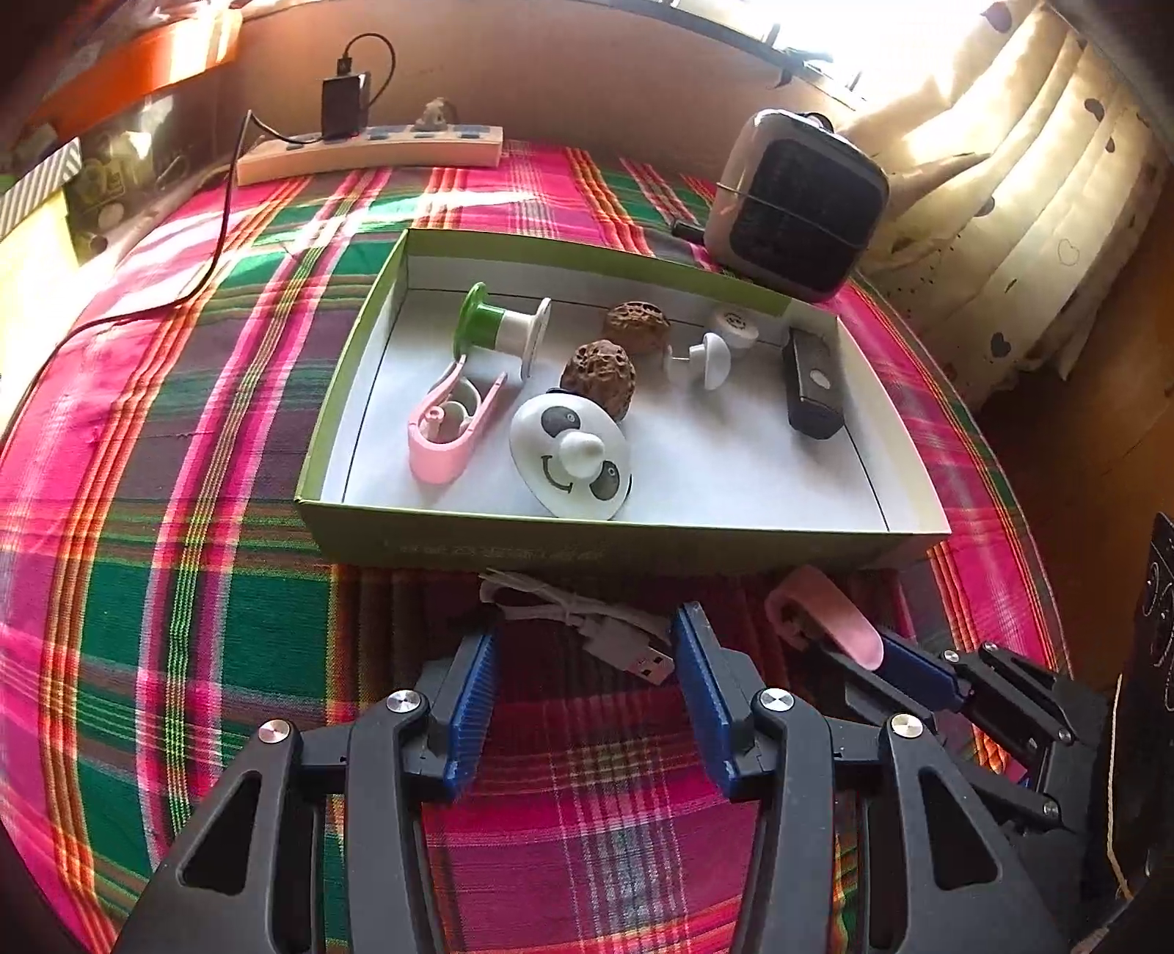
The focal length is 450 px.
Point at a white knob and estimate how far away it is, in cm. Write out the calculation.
Position in the image: (580, 452)
Opposite edges: (557, 449), (603, 460)
Apparent span = √((603 - 557)² + (460 - 449)²) = 47 px
True span ≈ 1.5 cm
Depth = focal length × true span / apparent span = 450 × 1.5 / 47 = 14.4 cm
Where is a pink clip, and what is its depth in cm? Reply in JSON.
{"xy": [446, 422], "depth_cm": 14.1}
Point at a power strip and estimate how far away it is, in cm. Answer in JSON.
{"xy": [475, 147], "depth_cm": 29.2}
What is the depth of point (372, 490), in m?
0.14
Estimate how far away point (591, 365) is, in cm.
15.5
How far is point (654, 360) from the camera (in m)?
0.20
